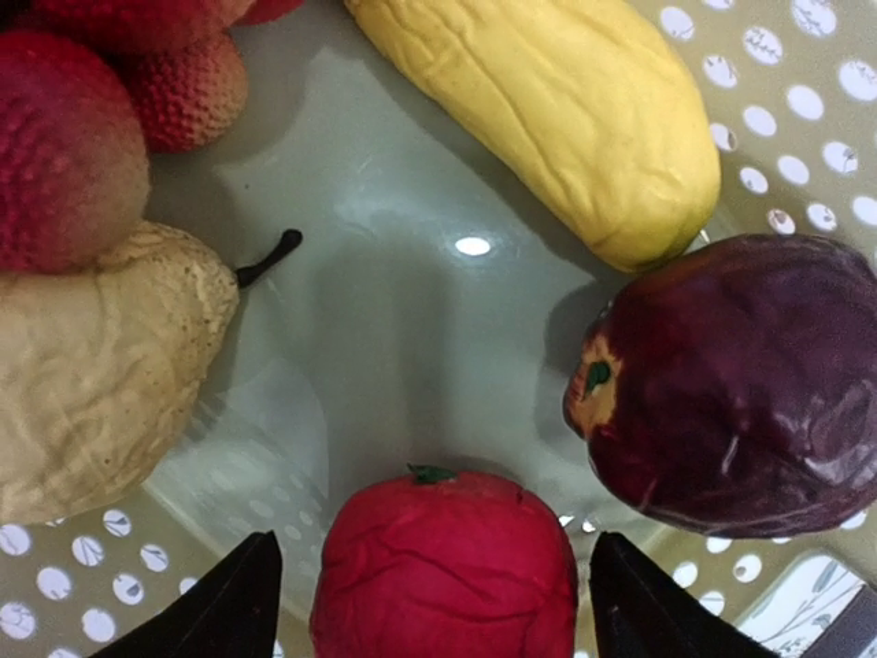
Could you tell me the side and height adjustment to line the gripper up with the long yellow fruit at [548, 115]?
2.2 centimeters right; 8.8 centimeters up
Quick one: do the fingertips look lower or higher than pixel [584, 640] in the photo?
higher
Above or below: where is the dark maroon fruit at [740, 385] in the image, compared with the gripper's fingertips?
above
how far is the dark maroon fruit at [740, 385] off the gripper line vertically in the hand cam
4.9 centimeters up
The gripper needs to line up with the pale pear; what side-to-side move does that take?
5.9 centimeters left
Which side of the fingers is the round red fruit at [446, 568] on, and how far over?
0.2 centimeters right
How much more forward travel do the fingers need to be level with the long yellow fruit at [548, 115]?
3.1 centimeters
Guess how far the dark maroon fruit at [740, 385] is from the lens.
6.6 centimeters
